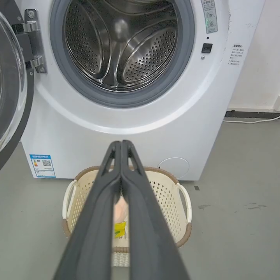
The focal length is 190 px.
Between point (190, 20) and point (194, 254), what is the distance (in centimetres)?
60.6

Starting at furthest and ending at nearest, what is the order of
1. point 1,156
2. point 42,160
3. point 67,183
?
1. point 67,183
2. point 42,160
3. point 1,156

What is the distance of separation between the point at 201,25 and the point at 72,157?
1.696ft

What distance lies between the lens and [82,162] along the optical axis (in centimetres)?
62.9

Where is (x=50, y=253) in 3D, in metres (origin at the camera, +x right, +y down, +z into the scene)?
(-0.245, 0.311, 0.501)

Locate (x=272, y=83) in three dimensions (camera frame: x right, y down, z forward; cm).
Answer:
(75.8, -32.2, 111.1)

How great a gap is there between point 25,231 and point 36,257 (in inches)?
3.62

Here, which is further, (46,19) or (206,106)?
(206,106)

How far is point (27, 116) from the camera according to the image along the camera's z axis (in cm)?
43.2

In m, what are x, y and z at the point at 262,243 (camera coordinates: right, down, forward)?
(0.369, 0.312, 0.589)

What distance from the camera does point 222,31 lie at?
1.448 feet

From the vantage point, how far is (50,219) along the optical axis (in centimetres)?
57.7

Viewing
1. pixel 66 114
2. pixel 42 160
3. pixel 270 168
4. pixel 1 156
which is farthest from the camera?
pixel 270 168

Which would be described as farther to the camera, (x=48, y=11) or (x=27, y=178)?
(x=27, y=178)

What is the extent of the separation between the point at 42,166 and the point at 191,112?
1.684ft

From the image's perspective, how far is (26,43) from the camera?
38.0 centimetres

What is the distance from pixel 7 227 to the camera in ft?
1.784

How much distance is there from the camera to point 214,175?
80.5 cm

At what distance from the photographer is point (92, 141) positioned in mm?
579

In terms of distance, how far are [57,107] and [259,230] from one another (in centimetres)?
72.6

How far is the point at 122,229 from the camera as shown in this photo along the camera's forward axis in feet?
1.589

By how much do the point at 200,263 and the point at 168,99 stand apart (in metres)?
0.457

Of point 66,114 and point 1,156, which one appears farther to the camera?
point 66,114
